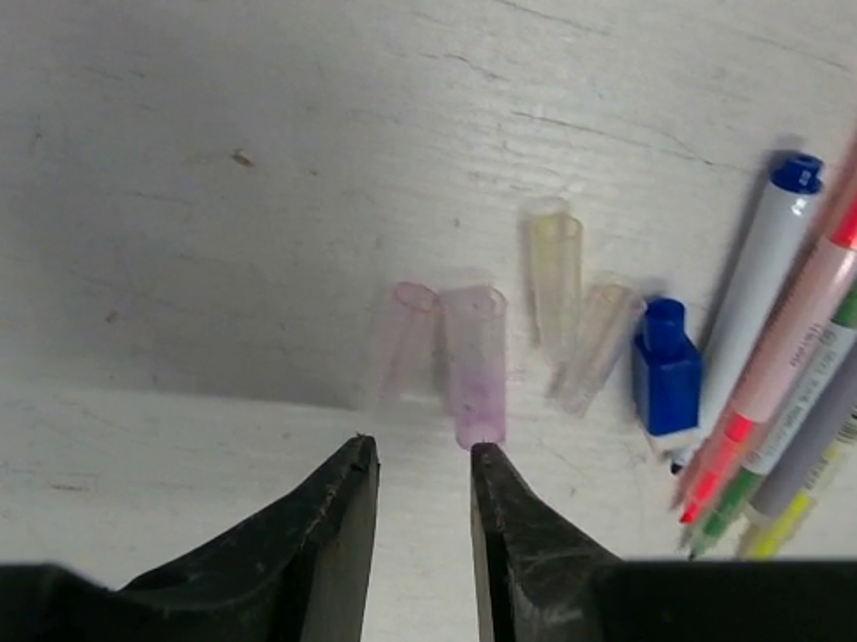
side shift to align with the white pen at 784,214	right: 7.2cm
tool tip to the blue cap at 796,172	9.4cm
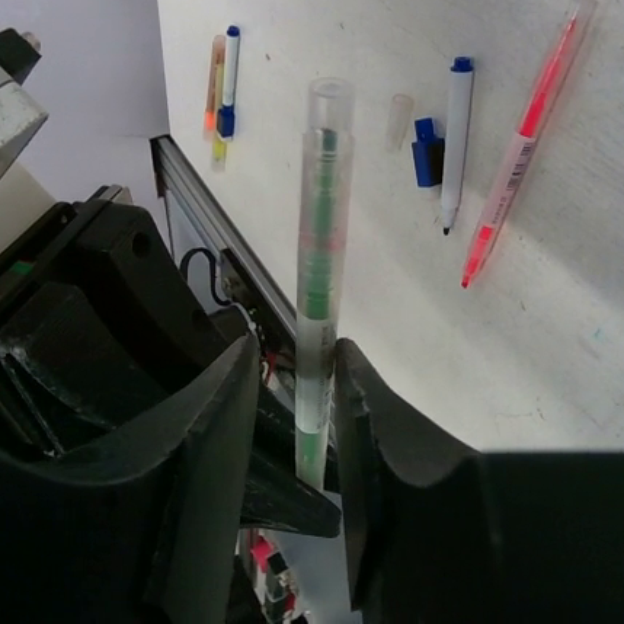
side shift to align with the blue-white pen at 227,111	left: 7.8cm
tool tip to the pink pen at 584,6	15.8cm
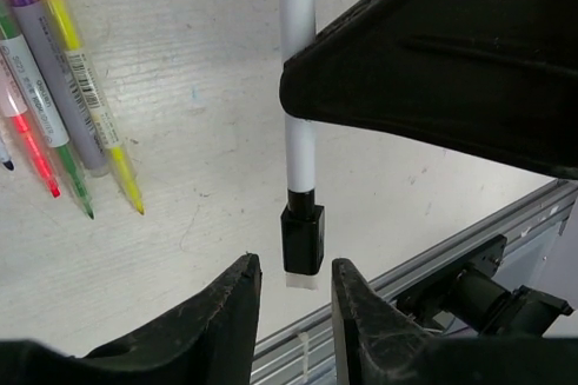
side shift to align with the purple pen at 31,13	left: 10.4cm
